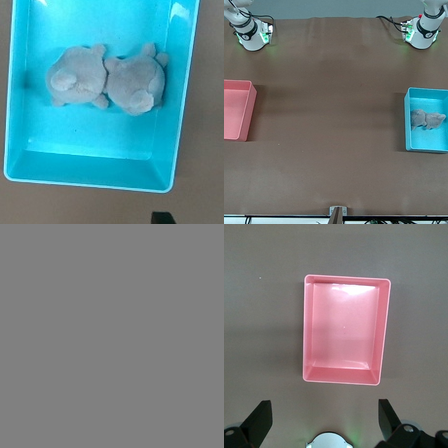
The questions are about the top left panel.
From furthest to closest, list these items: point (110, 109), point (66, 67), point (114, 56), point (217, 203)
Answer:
point (217, 203) → point (110, 109) → point (114, 56) → point (66, 67)

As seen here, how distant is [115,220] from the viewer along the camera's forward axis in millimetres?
677

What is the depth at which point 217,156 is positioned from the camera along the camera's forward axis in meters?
0.668

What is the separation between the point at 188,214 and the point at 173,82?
0.254 m

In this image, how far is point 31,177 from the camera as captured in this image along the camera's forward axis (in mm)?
545

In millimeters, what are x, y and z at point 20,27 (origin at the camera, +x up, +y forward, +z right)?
(121, 523, -132)

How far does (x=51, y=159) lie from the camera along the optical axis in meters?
0.612

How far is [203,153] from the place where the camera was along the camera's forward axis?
2.178 feet

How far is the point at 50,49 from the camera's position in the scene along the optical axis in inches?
23.35

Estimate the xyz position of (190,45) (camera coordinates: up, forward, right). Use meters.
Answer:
(0.090, 0.521, 0.104)

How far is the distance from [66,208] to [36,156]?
0.115m

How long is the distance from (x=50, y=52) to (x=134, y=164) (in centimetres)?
23.0

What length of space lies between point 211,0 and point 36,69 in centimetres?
29.6

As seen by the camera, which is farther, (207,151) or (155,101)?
(207,151)

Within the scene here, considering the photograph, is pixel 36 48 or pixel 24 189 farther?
pixel 24 189

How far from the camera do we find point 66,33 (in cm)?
59.0

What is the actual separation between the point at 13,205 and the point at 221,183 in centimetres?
36.1

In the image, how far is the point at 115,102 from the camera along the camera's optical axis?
573 mm

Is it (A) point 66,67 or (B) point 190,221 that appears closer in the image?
(A) point 66,67

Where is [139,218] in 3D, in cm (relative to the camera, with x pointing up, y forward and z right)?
(-18.5, 68.1, 4.6)

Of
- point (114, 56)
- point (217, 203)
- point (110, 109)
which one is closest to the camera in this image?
point (114, 56)

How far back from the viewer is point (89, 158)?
635 mm

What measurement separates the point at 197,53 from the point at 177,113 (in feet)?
0.408
